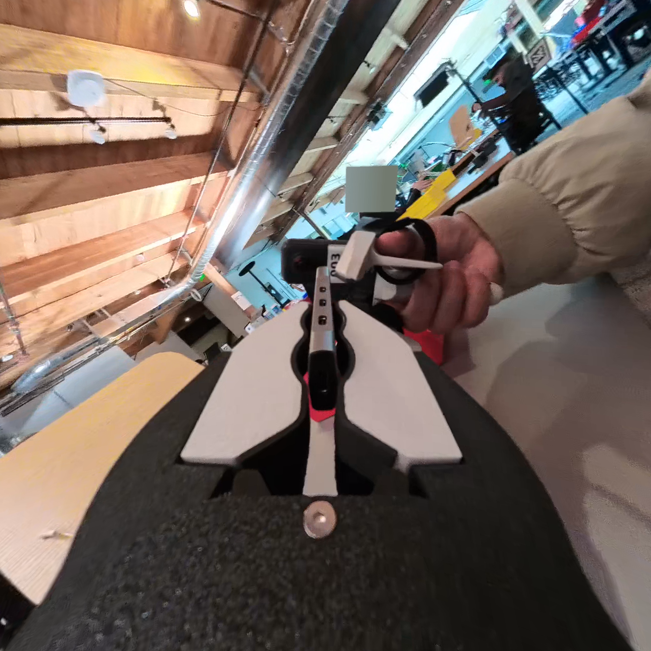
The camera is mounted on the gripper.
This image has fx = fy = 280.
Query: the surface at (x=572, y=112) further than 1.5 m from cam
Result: Yes
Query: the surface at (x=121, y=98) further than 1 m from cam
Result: Yes
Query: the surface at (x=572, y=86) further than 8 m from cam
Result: No
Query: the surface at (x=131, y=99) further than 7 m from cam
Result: No
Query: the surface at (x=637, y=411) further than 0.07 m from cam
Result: Yes
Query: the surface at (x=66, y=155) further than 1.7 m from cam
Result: Yes
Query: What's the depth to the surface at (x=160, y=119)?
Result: 3.13 m
